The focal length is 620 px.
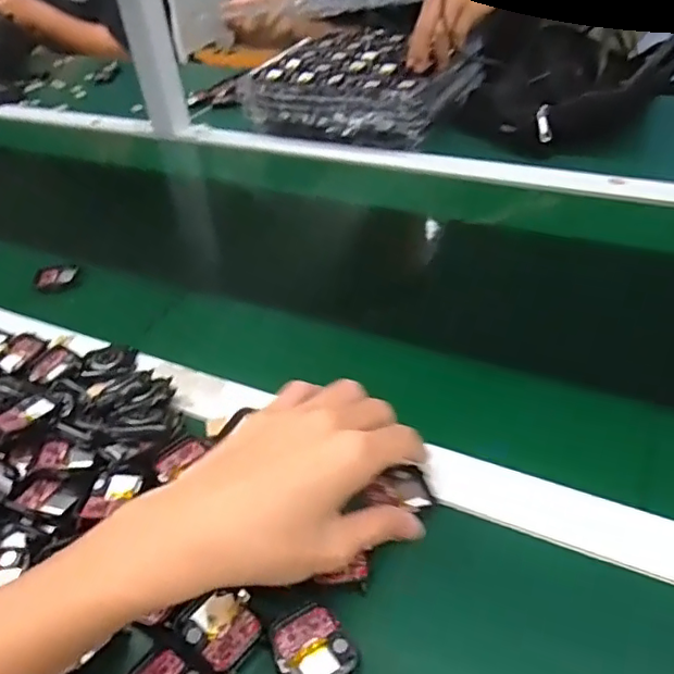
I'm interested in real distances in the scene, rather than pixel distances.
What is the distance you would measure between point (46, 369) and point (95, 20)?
133.8 cm

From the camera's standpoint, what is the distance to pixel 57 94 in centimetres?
111.9

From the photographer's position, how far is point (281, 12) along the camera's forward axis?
3.463ft

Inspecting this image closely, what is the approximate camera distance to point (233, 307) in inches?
24.86

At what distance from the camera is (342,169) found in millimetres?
898

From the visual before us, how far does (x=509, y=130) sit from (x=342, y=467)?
0.602 m

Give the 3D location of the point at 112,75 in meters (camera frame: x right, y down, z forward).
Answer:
(-0.424, -0.494, 1.170)

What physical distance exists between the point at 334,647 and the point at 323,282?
701mm

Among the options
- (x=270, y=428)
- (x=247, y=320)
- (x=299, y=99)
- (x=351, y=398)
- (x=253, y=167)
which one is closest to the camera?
(x=270, y=428)

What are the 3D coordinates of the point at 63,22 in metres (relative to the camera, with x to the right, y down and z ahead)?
(-0.640, -0.737, 1.451)

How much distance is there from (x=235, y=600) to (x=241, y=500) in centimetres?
7.7

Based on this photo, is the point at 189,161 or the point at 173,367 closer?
the point at 173,367

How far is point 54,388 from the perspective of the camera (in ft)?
1.556

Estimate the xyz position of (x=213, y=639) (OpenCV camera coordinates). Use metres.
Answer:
(-0.065, 0.160, 0.327)

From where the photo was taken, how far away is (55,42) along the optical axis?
1.464 m

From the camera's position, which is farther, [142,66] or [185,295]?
[142,66]

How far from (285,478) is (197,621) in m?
0.101

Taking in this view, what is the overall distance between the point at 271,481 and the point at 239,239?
2.394 feet

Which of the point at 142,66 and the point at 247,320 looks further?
the point at 142,66

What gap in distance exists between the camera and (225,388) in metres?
0.485

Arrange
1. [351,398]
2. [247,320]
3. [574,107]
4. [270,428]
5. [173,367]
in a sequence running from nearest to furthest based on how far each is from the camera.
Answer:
[270,428], [351,398], [173,367], [247,320], [574,107]

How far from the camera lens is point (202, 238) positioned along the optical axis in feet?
3.274

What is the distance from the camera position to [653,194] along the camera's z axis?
667 millimetres
